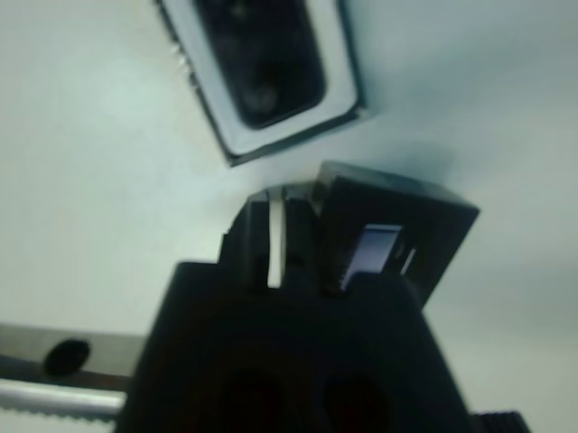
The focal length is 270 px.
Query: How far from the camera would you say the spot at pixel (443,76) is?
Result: 0.099 m
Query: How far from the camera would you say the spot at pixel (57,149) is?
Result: 0.115 m
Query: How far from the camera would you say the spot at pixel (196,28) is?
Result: 0.078 m
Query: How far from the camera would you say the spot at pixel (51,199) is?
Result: 0.125 m
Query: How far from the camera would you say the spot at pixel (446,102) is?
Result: 0.103 m
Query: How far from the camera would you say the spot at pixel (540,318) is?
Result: 0.146 m
